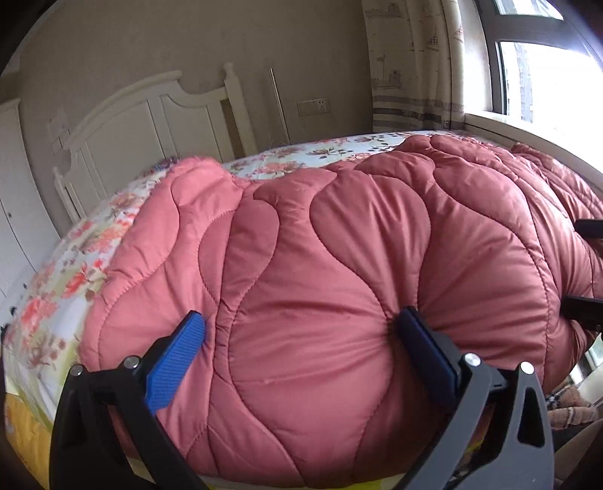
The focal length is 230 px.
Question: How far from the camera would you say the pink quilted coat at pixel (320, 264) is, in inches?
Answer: 4.6 inches

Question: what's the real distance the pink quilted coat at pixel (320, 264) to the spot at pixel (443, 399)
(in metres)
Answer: 0.086 metres

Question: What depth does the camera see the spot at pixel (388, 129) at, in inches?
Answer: 35.1 inches

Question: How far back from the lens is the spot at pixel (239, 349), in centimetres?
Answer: 9.6 centimetres

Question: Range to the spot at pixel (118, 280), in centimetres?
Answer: 10.2 centimetres

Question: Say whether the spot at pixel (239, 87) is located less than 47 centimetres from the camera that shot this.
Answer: no

